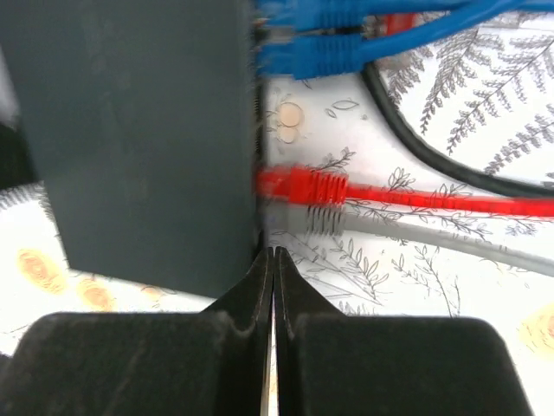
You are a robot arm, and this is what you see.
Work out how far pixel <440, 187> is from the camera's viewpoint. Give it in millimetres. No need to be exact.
Around 133 mm
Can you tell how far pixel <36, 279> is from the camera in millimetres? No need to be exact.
Around 222 mm
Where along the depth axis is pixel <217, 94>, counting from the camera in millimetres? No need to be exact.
Around 117 mm
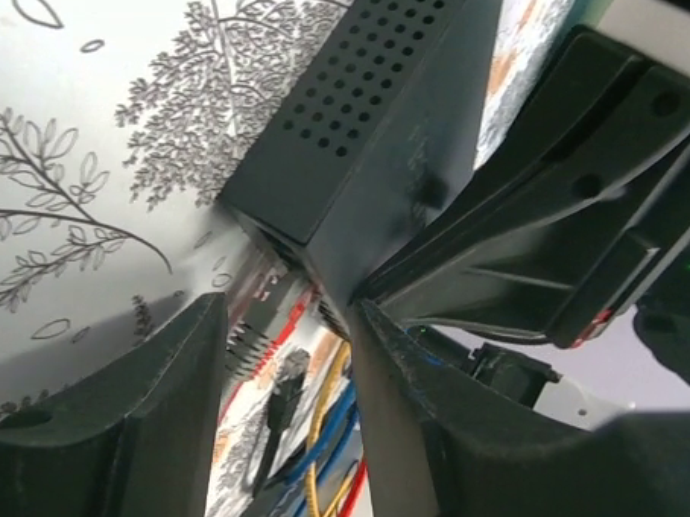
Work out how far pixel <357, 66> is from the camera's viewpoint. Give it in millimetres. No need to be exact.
Around 142 mm
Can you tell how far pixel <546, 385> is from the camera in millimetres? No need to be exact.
Around 549 mm
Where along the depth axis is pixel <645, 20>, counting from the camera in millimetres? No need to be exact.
Around 212 mm
